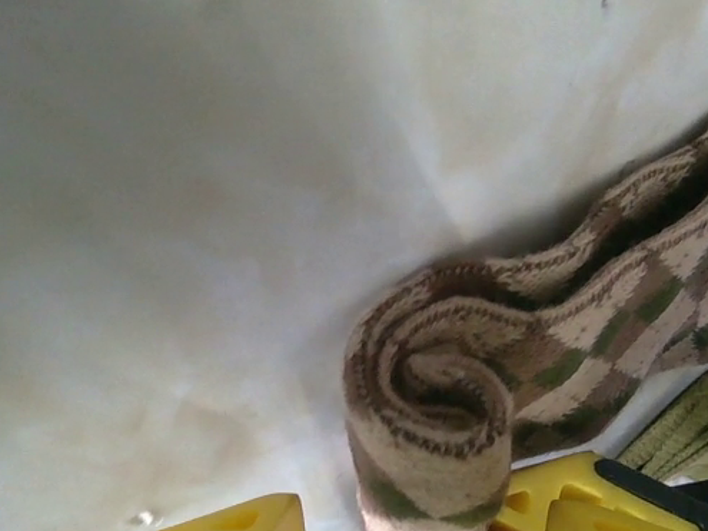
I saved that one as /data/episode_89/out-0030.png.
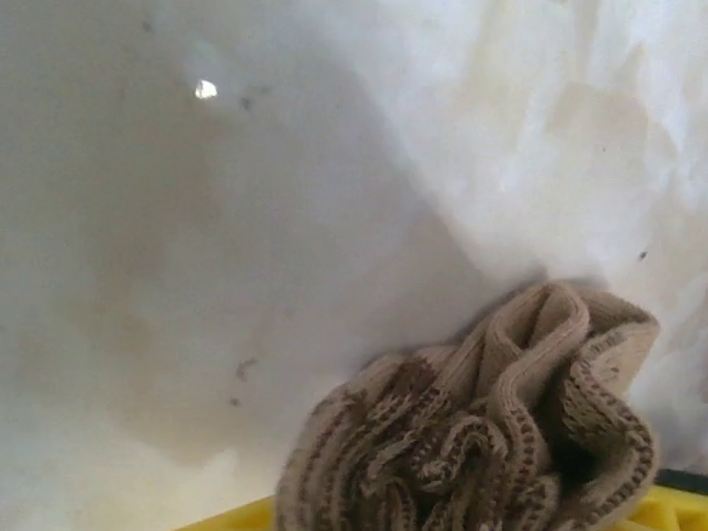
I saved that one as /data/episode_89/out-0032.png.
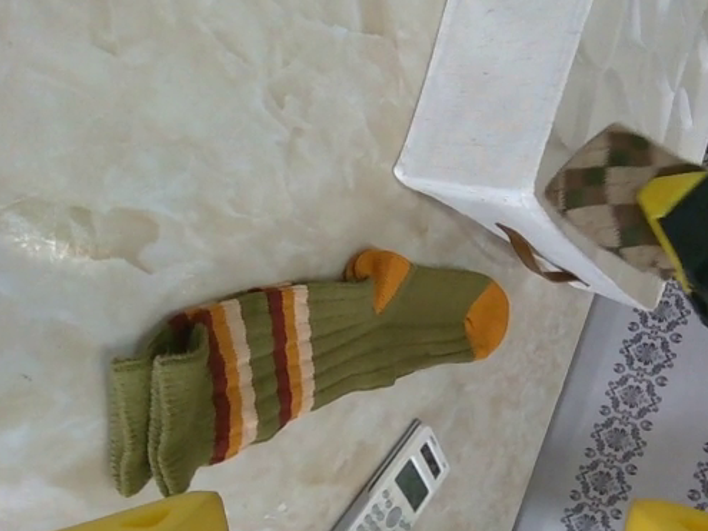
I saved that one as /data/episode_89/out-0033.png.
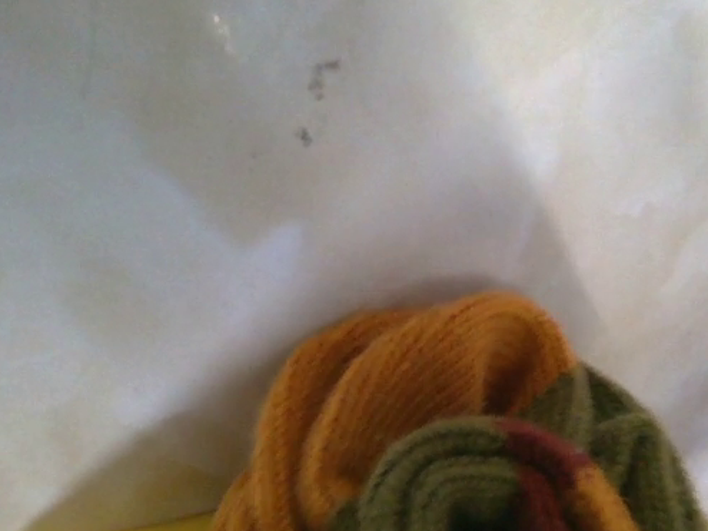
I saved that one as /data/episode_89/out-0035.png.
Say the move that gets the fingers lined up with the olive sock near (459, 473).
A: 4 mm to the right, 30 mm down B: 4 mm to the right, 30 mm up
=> B
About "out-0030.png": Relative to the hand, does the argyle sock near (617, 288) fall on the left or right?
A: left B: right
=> B
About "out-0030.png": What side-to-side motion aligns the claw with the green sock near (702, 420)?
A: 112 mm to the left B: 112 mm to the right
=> B
